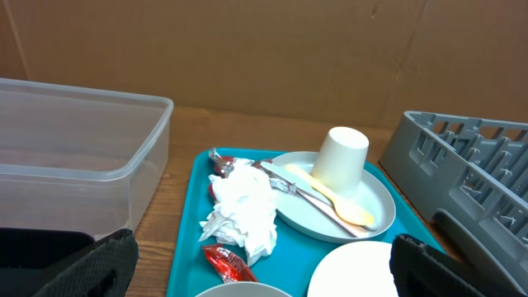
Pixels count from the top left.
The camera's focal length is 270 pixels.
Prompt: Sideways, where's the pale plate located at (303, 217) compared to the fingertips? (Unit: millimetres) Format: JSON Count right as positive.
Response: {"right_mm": 49}

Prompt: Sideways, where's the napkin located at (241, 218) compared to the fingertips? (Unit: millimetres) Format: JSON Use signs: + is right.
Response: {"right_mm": -23}

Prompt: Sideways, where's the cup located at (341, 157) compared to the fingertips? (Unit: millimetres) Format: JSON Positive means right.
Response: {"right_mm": 105}

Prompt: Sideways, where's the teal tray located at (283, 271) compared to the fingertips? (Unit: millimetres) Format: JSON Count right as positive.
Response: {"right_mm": 20}

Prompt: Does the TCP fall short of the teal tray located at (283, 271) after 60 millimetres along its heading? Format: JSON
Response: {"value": true}

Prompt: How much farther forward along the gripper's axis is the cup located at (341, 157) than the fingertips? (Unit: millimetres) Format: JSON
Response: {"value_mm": 252}

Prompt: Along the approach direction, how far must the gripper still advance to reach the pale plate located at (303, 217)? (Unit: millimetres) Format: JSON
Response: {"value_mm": 195}

